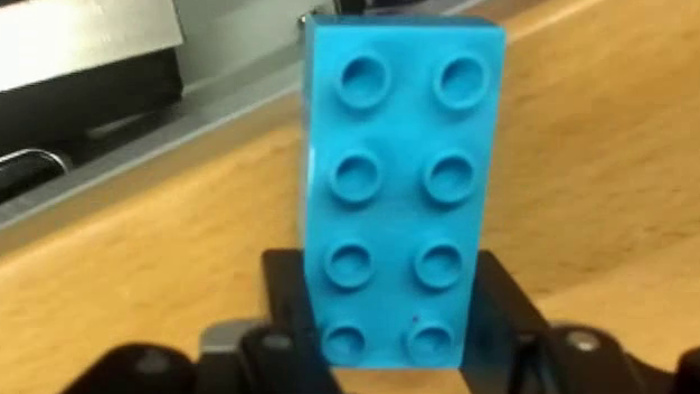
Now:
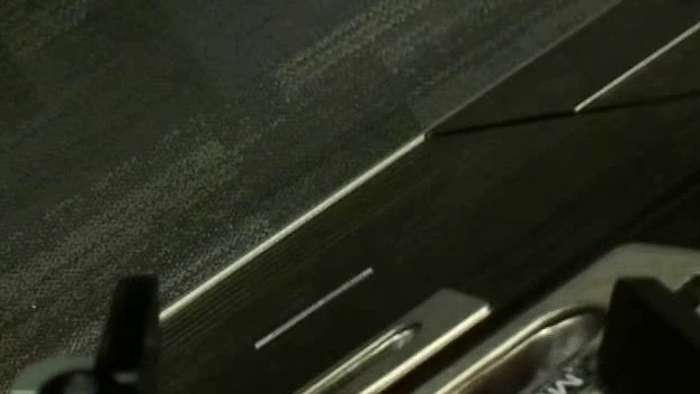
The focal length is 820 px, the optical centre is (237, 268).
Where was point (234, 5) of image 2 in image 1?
out of view
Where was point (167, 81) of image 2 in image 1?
out of view
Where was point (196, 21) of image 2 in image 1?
out of view
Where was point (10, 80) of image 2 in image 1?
out of view
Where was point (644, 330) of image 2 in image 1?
on the gripper
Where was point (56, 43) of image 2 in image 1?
out of view
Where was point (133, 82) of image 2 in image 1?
out of view
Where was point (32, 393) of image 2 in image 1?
on the gripper
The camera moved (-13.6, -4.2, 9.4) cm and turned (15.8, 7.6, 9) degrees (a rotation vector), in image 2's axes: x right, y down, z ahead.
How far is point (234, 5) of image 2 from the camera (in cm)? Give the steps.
In image 1: out of view, so can't triangulate
Depth by eye ≈ 105.0 cm
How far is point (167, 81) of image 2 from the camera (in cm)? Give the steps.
In image 1: out of view, so can't triangulate
Depth by eye ≈ 104.7 cm
